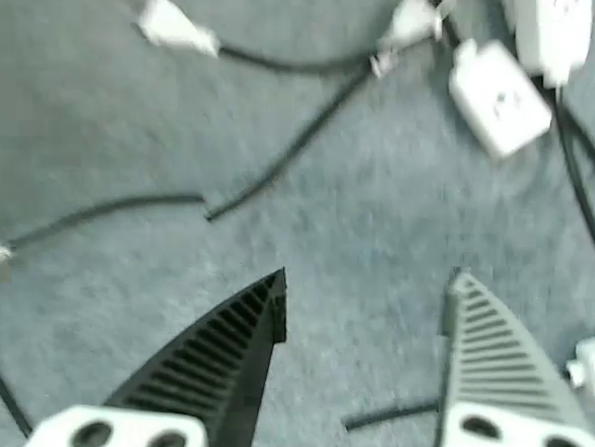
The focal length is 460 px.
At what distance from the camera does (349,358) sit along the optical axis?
26.9cm

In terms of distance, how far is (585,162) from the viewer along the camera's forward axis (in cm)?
23.8

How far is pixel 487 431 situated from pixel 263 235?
204 mm

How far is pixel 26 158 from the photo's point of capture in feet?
0.950

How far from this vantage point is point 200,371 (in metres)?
0.092

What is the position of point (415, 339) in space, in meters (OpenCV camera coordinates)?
(0.067, 0.066, 0.261)

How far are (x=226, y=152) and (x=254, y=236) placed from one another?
0.051m

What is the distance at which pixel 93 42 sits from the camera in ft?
0.898

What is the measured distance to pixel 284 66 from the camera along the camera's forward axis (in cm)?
25.7

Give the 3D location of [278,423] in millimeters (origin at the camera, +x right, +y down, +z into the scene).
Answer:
(-11, 120, 279)

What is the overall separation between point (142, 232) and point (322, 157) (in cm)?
11.9

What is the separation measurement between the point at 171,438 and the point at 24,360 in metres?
0.285

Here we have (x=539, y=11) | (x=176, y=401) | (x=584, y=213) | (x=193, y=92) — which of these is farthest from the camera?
(x=193, y=92)

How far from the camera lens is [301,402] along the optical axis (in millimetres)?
276

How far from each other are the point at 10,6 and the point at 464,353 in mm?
321

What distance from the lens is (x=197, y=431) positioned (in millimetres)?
73

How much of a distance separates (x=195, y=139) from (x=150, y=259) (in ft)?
0.257

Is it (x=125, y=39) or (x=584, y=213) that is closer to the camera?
(x=584, y=213)

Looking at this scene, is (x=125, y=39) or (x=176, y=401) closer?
(x=176, y=401)

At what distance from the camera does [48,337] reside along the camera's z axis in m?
0.300

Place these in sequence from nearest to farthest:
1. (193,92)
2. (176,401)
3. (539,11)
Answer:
(176,401)
(539,11)
(193,92)

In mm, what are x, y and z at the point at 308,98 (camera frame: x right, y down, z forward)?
(6, -71, 257)

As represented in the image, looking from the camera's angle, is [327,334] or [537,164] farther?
[327,334]
